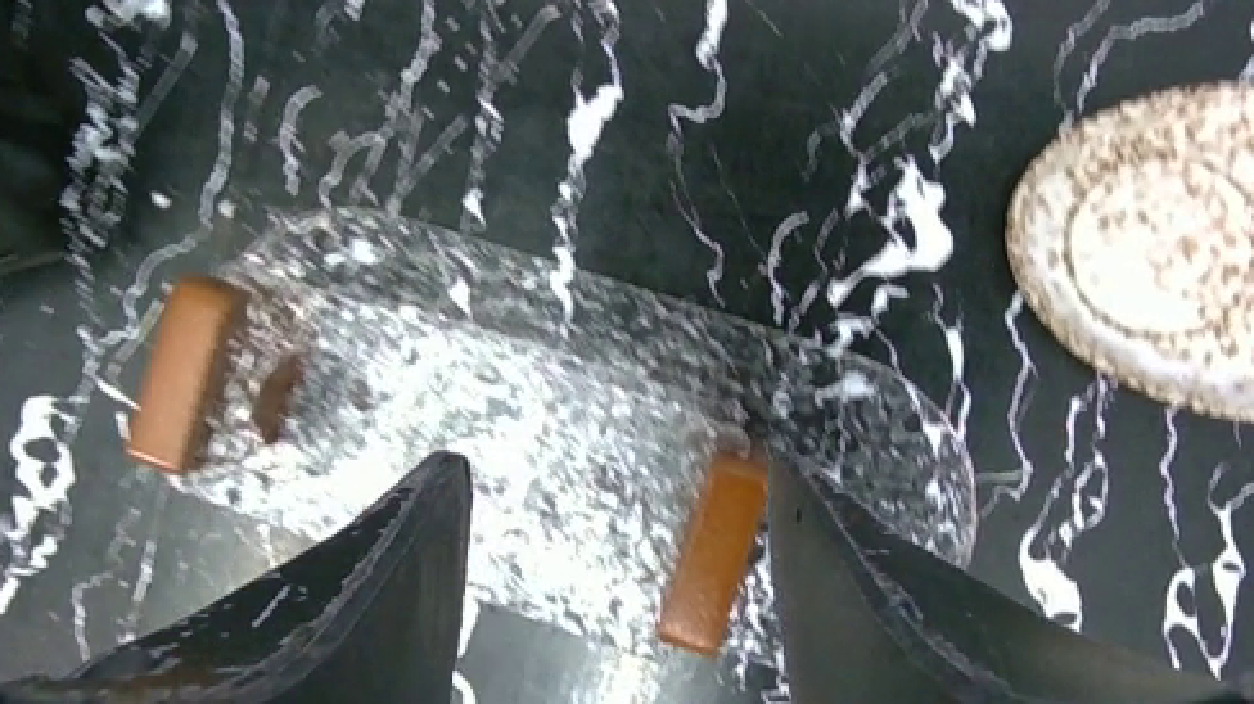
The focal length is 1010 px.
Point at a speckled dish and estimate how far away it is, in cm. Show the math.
Pixel: (1232, 242)
Opposite edges: (1227, 83), (1227, 417)
Span in the image = 417 - 83 = 334 px
Actual span ≈ 11.6 cm
Depth = focal length × actual span / span in the image = 1010 × 11.6 / 334 = 35.1 cm
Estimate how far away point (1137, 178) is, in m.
0.354
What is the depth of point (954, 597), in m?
0.091
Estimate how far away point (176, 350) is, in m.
0.303
